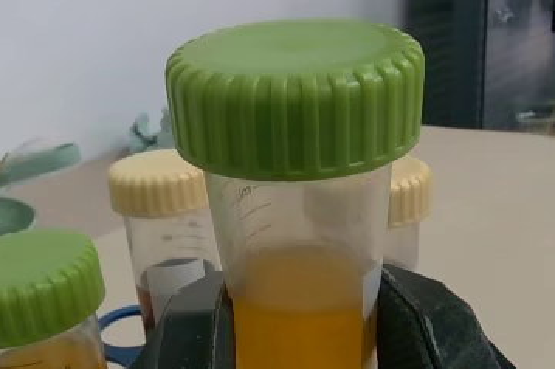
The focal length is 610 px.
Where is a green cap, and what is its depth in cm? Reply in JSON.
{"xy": [289, 101], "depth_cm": 6.8}
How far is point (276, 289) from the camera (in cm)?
8.4
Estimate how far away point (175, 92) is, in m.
0.077
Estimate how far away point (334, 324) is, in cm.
8.6
